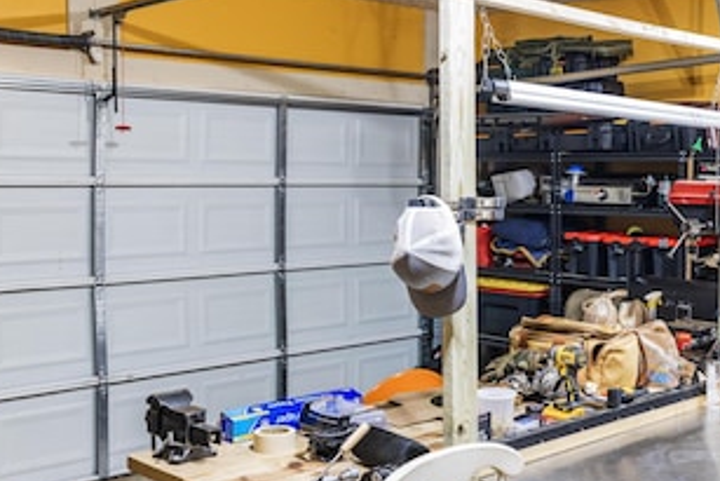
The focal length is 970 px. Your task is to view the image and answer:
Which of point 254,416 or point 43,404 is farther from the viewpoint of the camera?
point 43,404

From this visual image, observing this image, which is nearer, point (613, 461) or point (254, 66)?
point (613, 461)

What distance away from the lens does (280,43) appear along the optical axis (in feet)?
19.3

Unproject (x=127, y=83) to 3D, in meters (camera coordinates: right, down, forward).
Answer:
(-1.19, -0.81, 5.30)

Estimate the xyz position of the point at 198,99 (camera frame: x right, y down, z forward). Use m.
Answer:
(-0.87, -0.77, 5.52)

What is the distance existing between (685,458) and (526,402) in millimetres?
555

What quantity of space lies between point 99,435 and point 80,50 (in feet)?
6.42

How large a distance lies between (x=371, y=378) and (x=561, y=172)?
182cm

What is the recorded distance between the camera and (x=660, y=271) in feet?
16.2

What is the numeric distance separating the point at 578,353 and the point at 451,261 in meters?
1.00

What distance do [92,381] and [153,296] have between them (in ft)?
1.75

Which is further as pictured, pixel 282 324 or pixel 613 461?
pixel 282 324

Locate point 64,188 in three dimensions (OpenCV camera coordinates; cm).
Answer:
(-144, -25, 508)

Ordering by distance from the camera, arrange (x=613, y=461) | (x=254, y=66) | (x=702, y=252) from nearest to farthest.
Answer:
(x=613, y=461), (x=702, y=252), (x=254, y=66)

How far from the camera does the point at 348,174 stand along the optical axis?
6114mm

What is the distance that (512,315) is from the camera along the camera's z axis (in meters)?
5.68

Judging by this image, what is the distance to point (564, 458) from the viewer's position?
8.33 feet

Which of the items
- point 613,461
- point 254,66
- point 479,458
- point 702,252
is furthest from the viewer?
point 254,66

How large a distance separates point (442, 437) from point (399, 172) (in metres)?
3.90

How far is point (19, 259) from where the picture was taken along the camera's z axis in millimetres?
4960

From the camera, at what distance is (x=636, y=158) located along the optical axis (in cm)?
508

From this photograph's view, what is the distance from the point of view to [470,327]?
2.35 meters

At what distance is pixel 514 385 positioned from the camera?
3.02 meters
